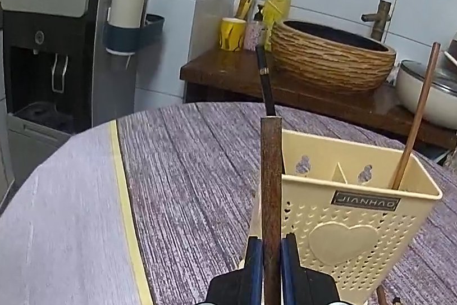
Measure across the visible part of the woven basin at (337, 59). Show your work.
Real size ≈ 34.2 cm
Edge pixels: (272, 41), (388, 75)
Size in pixels = √((388 − 272)² + (75 − 41)²) = 121 px
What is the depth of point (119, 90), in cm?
90.0
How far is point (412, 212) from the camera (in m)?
0.25
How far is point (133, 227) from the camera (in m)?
0.35
